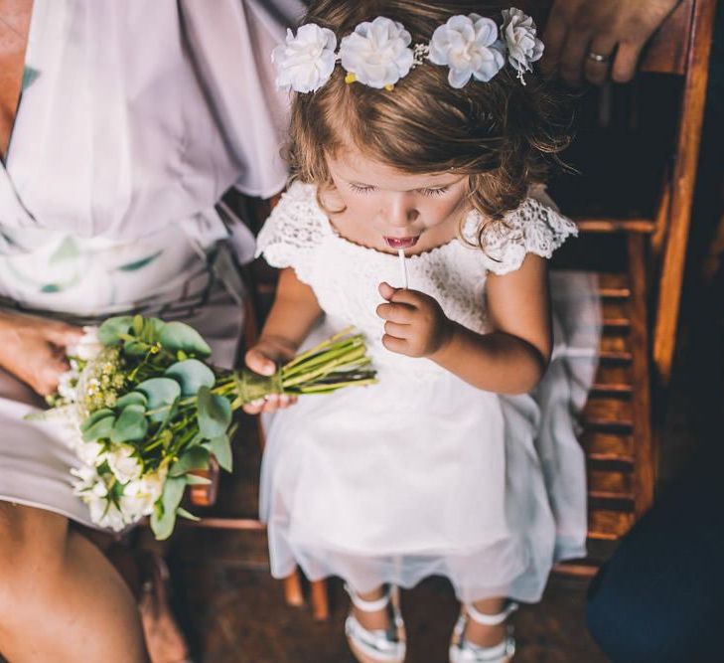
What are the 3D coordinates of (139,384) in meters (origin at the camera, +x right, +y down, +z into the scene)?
(-0.33, 0.08, 1.18)

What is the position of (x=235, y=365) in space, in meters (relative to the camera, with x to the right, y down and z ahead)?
(-0.25, 0.07, 1.57)

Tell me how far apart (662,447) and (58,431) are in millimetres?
1409

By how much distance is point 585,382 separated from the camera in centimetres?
144

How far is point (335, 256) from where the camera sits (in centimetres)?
128

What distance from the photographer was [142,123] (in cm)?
122

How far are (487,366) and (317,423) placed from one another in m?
0.36

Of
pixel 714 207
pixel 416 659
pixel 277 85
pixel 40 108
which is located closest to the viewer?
pixel 277 85

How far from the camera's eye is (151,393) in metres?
1.18

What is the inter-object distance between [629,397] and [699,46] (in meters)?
0.63

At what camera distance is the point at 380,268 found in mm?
1250

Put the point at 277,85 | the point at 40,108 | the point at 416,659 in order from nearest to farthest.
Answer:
1. the point at 277,85
2. the point at 40,108
3. the point at 416,659

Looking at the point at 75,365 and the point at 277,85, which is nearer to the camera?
the point at 277,85

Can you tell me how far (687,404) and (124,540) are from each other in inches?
55.5

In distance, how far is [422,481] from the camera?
1.32m

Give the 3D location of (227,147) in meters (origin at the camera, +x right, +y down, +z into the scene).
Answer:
(-0.23, -0.31, 1.34)

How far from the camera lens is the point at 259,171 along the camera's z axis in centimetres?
136

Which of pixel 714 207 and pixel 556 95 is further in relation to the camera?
pixel 714 207

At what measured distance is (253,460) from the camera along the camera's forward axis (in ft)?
6.12

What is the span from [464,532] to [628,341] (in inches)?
19.7

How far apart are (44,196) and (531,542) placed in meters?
0.98

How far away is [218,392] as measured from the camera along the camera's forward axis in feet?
3.97
